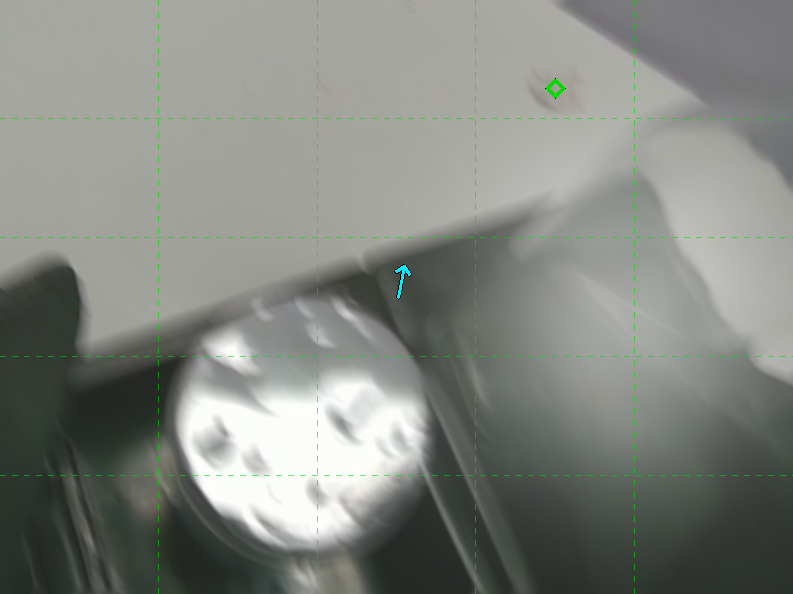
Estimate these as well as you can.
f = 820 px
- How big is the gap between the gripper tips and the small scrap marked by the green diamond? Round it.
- 31 centimetres
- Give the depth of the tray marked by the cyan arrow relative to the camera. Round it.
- 28 centimetres
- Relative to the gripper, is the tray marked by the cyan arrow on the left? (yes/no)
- no
